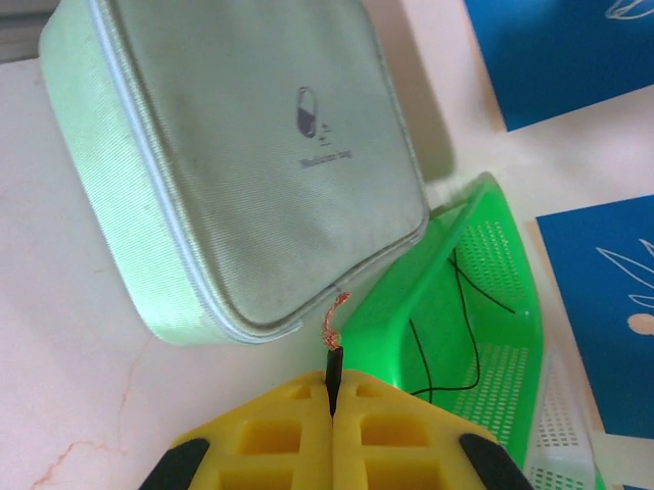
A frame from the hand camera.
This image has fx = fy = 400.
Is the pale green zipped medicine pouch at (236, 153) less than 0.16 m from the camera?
No
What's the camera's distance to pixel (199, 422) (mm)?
269 mm
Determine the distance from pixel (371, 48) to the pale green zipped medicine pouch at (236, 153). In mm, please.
194 mm
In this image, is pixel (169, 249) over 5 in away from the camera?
Yes
